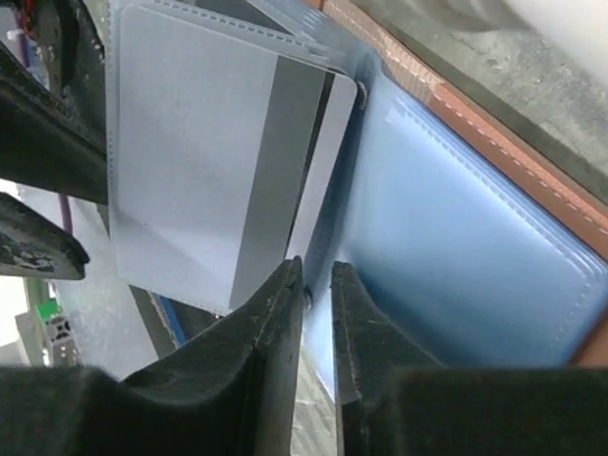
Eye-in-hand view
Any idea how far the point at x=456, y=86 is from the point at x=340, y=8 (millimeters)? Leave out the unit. 38
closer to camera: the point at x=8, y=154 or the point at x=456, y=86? point at x=456, y=86
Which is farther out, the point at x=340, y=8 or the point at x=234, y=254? point at x=234, y=254
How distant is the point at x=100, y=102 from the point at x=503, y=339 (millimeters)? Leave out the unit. 279
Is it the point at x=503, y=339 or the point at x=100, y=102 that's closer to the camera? point at x=503, y=339
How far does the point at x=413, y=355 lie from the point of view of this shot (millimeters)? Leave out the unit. 84
